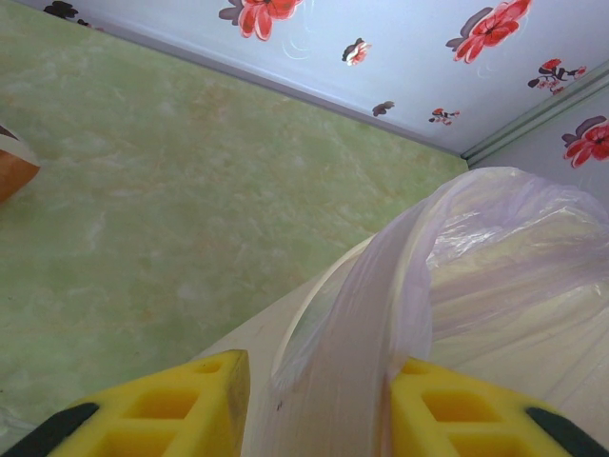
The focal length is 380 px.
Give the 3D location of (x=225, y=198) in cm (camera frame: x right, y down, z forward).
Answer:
(-9.1, -3.4, 43.4)

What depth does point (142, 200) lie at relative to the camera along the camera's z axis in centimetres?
37.7

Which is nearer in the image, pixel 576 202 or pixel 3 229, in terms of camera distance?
pixel 576 202

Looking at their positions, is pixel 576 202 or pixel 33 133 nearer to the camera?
pixel 576 202

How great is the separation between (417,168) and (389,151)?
7.0 centimetres

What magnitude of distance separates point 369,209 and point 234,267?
25.2 cm

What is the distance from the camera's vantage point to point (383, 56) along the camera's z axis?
0.562 meters

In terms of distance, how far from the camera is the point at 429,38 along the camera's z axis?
54.5cm

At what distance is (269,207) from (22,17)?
0.324 metres

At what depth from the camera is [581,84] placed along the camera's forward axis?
68.4cm

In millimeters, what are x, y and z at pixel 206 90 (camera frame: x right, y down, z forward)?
(-127, -178, 484)

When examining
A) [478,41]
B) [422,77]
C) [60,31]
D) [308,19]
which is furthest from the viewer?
[422,77]

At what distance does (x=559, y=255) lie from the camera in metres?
0.198

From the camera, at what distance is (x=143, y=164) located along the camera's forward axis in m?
0.393

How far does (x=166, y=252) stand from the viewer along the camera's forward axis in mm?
369

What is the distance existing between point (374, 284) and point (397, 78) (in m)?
0.593

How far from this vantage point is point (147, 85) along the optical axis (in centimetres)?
43.7

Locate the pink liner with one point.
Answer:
(457,276)
